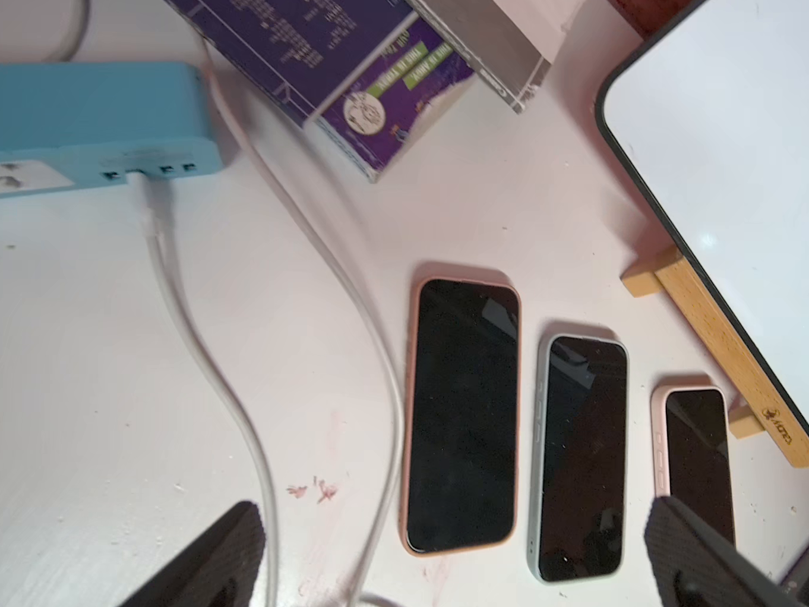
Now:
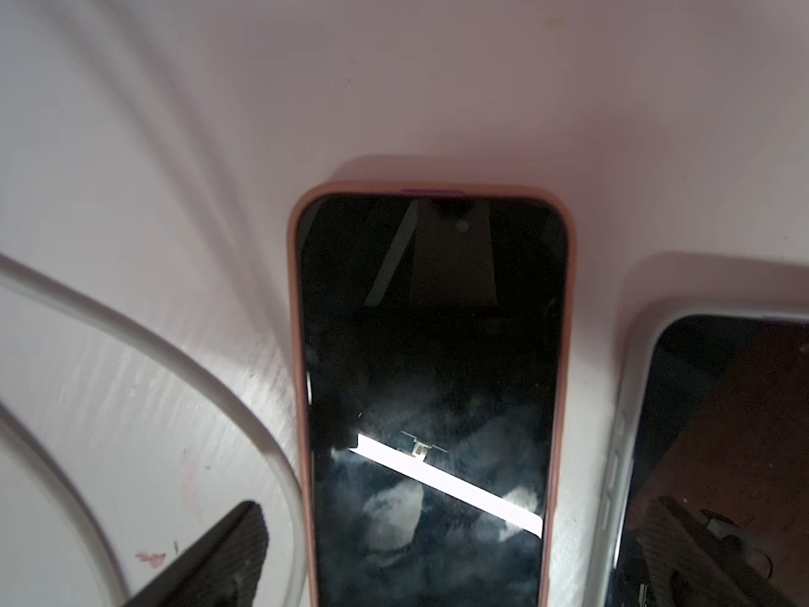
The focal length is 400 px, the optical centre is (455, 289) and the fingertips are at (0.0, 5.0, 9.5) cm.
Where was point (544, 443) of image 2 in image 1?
[514, 396]
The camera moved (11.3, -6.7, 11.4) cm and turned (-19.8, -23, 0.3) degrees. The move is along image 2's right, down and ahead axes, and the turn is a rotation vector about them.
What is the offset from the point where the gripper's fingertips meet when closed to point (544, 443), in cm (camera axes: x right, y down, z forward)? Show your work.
In image 1: (514, 396)
Lens distortion: small
Without the rotation = (514, 396) rotated by (19.8, 23, -0.3) degrees = (695, 258)
Parallax in y = 258 - 443 = -185 px
Pixels from centre = 258 - 289 = -31 px
Depth = (focal length * move down - pixels from centre * move ahead) / parallax = (400 * (-6.7) - (-31) * 11.4) / (-185) = (-2680 - (-353.4)) / (-185) = -2326.6 / (-185) = 12.6 cm
Right of the camera: about 2.8 cm
Down from the camera: about 4.5 cm
From the fingertips = (right, down, depth) - fingertips = (2.8, 4.5, 12.6) - (0.0, 5.0, 9.5) = (2.8, -0.5, 3.1) cm
Is that point where the fingertips would close? no
